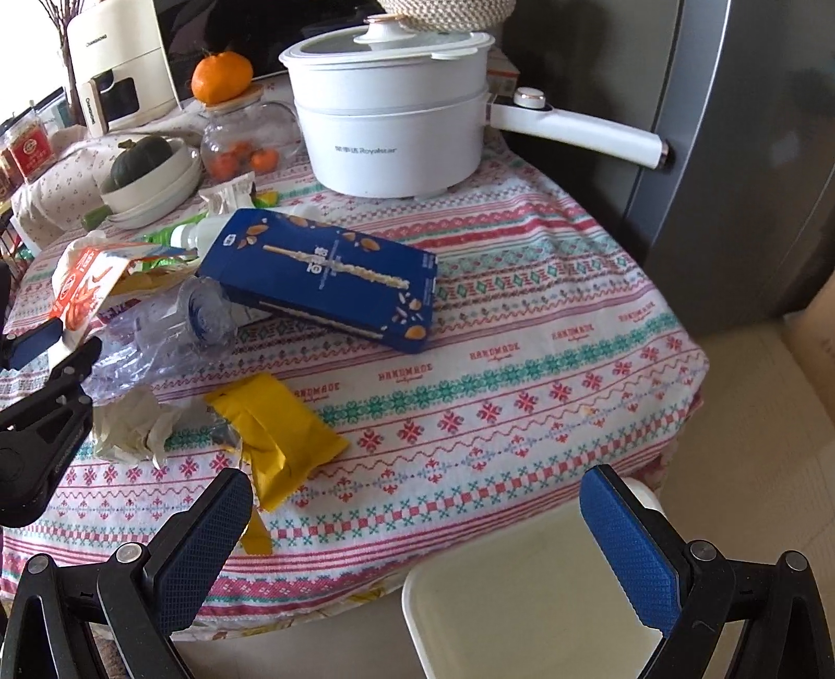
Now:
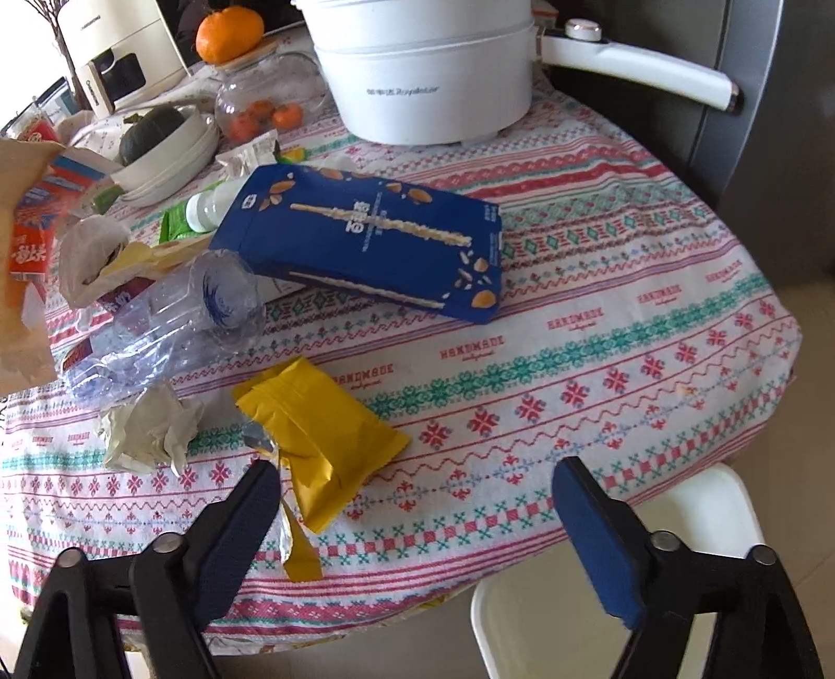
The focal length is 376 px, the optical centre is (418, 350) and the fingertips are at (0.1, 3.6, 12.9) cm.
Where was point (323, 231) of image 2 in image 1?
[288, 270]
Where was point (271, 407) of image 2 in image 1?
[238, 407]
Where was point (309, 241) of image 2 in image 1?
[276, 277]
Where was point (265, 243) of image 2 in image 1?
[241, 276]
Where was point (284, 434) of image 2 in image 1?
[247, 431]
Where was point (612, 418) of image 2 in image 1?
[521, 432]
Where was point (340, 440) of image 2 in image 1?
[293, 439]
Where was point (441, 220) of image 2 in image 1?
[386, 266]
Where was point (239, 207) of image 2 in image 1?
[221, 244]
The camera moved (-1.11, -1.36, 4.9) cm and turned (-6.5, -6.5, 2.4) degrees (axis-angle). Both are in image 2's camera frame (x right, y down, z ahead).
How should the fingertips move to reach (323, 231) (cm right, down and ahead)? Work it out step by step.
In image 1: (288, 270)
Lens distortion: small
Without the rotation = (288, 270) rotated by (6.5, 6.5, -2.4) degrees = (327, 232)
Parallax in x = 327 - 323 = 4 px, too small to triangulate
Depth ≈ 21.0 cm
Right of the camera ≈ -5.6 cm
Down from the camera ≈ -7.0 cm
From the fingertips = (right, down, depth) - fingertips = (-5.6, -7.0, 21.0) - (0.1, 3.6, 12.9) = (-5.7, -10.6, 8.1) cm
Between the fingers? no
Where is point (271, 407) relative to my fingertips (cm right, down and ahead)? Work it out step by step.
In image 1: (238, 407)
Lens distortion: too large to triangulate
Depth ≈ 18.3 cm
Right of the camera ≈ -7.6 cm
Down from the camera ≈ 3.0 cm
From the fingertips = (right, down, depth) - fingertips = (-7.6, 3.0, 18.3) - (0.1, 3.6, 12.9) = (-7.7, -0.6, 5.4) cm
Between the fingers? no
